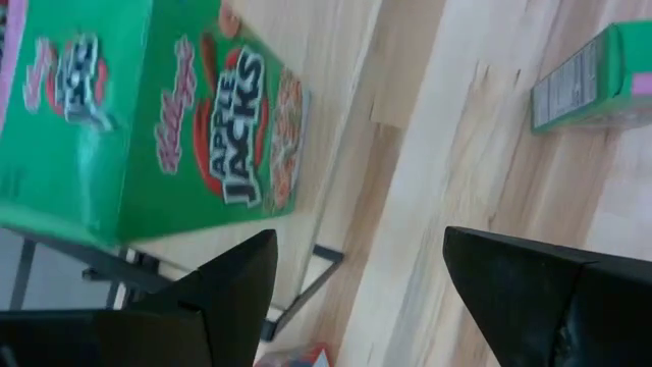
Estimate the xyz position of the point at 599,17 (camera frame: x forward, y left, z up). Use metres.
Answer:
(0.284, -0.235, 0.147)

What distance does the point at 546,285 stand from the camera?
0.205 ft

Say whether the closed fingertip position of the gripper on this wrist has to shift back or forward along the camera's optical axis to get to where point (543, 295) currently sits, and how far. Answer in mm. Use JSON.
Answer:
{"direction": "back", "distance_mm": 47}

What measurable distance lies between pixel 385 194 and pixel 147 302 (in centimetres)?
27.9

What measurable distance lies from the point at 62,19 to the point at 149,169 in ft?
0.14

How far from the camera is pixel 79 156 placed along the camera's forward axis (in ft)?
0.26

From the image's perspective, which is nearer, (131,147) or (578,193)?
(131,147)

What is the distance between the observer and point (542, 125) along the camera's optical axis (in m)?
0.27

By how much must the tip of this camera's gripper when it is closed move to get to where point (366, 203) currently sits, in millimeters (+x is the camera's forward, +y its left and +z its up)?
(220, -27, 2)

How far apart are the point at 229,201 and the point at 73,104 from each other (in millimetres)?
58

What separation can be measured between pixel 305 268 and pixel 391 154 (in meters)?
0.17

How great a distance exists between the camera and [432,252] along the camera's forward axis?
0.31m

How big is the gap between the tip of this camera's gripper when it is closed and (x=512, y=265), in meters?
0.05

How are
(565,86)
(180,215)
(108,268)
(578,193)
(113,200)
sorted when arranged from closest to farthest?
(113,200)
(180,215)
(108,268)
(565,86)
(578,193)

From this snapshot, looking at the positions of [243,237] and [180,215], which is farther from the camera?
[243,237]

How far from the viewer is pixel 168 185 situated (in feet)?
0.30

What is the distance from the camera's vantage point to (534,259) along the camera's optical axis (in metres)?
0.07

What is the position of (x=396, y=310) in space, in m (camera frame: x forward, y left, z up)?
(0.321, -0.066, -0.121)

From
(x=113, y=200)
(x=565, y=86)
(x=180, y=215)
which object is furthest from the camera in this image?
(x=565, y=86)

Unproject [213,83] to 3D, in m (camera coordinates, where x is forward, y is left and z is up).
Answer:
(0.104, 0.037, 0.033)

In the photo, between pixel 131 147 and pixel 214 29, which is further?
pixel 214 29

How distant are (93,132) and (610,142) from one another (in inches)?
14.25

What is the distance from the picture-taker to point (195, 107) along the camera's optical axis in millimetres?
98

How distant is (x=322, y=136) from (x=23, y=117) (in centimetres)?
12.9

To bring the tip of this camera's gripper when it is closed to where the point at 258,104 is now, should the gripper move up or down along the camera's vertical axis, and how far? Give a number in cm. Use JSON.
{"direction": "up", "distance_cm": 5.3}

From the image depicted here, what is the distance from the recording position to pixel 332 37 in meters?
0.19

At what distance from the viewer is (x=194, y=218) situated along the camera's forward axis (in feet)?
0.35
